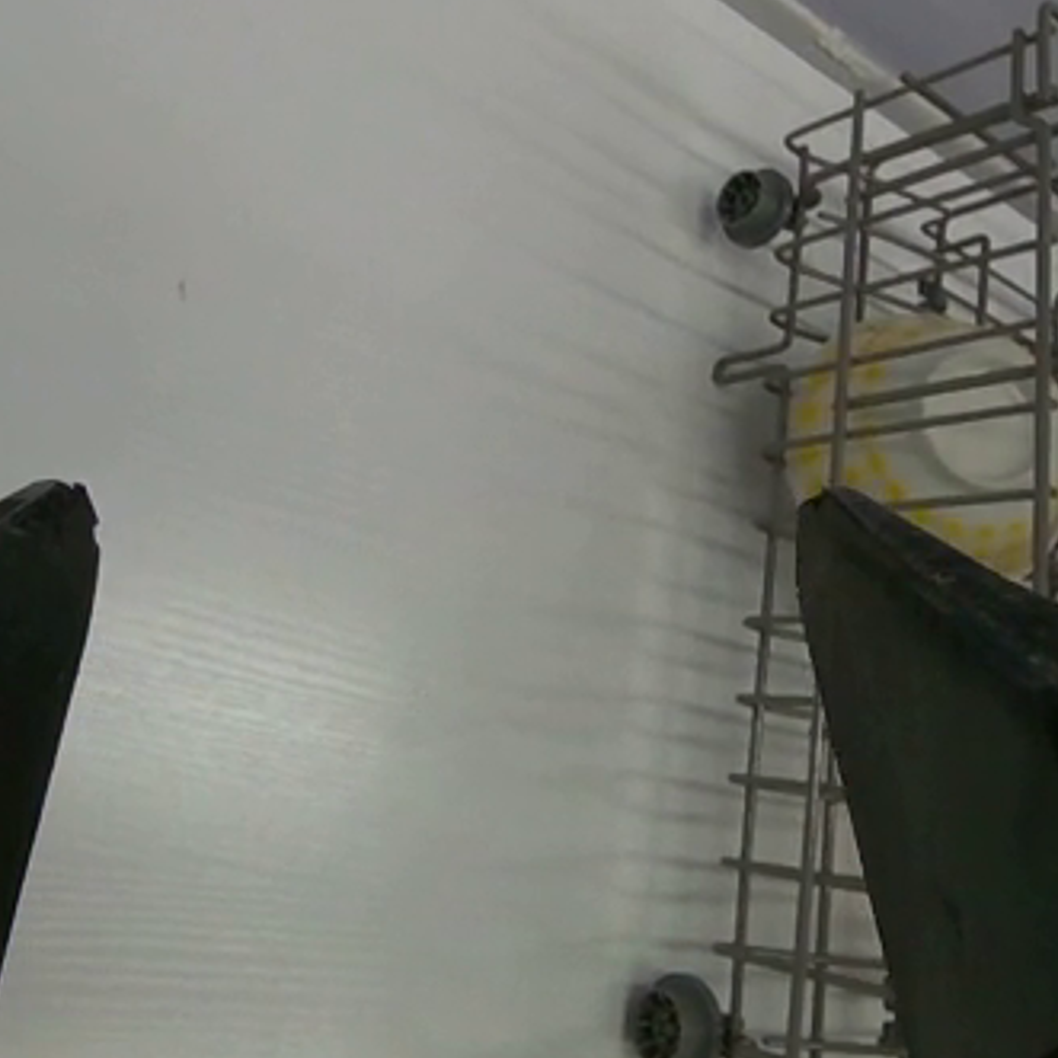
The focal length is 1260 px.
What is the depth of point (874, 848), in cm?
12.2
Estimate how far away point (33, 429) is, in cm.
36.1
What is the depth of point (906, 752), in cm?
11.1
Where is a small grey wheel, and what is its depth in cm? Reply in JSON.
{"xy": [676, 1014], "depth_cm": 43.4}
